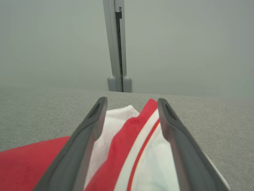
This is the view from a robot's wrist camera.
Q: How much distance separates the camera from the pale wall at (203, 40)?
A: The pale wall at (203, 40) sits about 43.1cm away.
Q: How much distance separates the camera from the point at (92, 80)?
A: The point at (92, 80) sits about 60.4cm away.
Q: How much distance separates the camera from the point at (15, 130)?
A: The point at (15, 130) sits about 21.4cm away.
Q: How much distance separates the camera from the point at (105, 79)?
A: The point at (105, 79) sits about 59.1cm away.
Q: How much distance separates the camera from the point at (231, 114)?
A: The point at (231, 114) sits about 23.1cm away.
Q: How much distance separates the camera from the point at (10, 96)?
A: The point at (10, 96) sits about 30.5cm away.
